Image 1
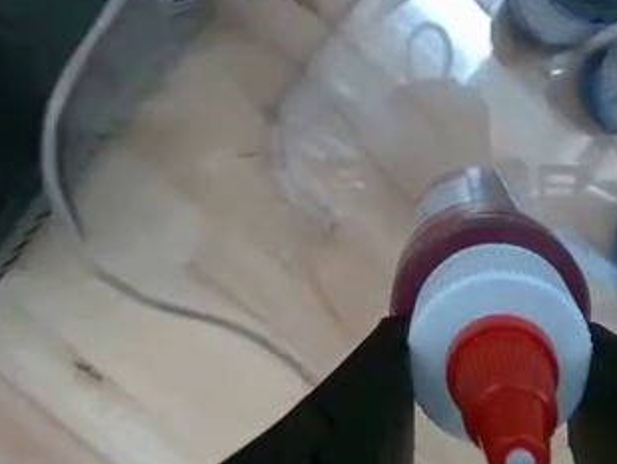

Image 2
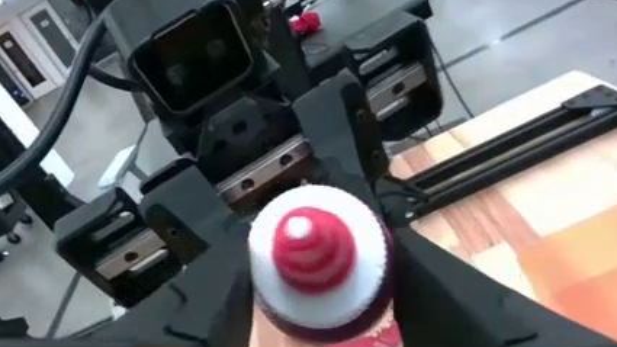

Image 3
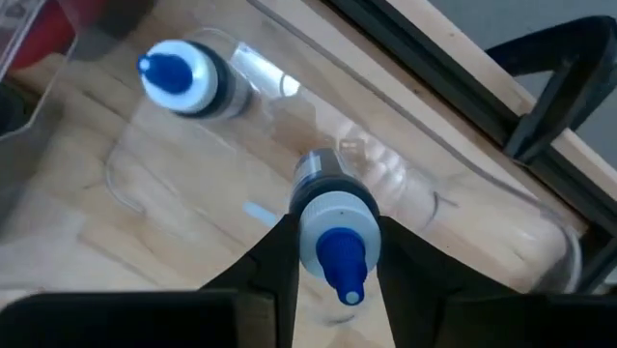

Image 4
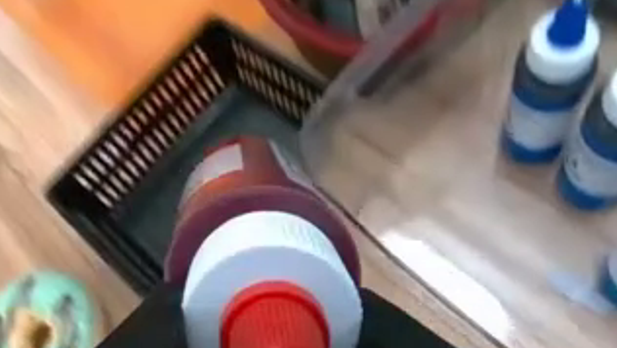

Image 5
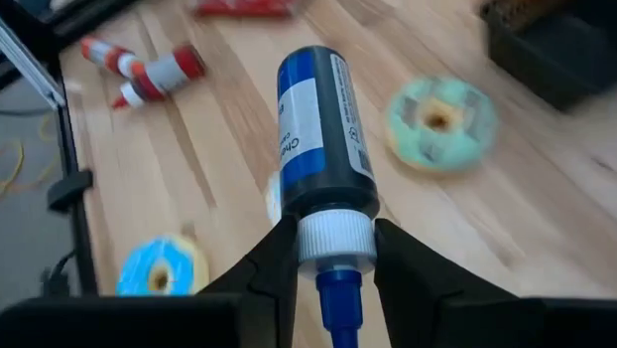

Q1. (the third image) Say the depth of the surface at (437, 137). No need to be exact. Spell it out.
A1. Two hundred thirty-three millimetres.

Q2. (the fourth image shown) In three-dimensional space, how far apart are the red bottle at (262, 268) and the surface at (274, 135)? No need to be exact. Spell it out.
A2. Three hundred twenty-eight millimetres.

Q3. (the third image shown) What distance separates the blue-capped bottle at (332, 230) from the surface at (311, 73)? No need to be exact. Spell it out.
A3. One hundred fifty-eight millimetres.

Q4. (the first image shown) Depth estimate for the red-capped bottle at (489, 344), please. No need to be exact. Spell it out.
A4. Eighty-three millimetres.

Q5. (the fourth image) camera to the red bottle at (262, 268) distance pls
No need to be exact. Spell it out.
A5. Ninety millimetres.

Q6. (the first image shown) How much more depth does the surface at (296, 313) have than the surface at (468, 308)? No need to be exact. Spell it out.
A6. One hundred fifty-two millimetres.

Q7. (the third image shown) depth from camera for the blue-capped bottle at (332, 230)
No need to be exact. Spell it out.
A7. Ninety-one millimetres.

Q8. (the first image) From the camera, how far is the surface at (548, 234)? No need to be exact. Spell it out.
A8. One hundred two millimetres.

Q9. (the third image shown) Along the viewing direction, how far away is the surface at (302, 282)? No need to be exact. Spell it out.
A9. Two hundred fifty millimetres.

